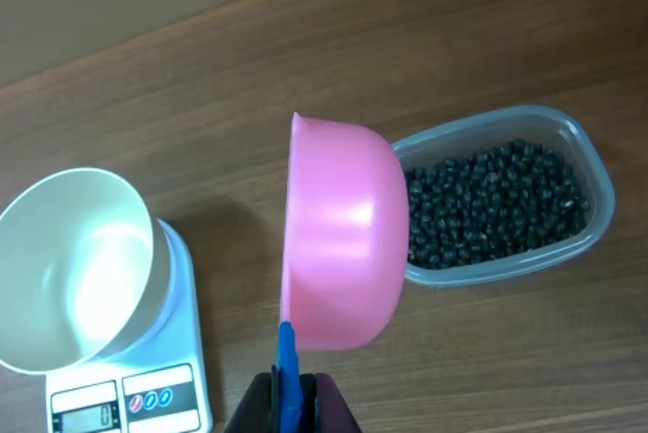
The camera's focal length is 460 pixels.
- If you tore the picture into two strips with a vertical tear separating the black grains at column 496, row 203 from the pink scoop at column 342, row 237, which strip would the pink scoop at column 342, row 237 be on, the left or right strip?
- Left
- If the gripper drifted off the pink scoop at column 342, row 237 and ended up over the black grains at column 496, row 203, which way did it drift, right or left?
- Right
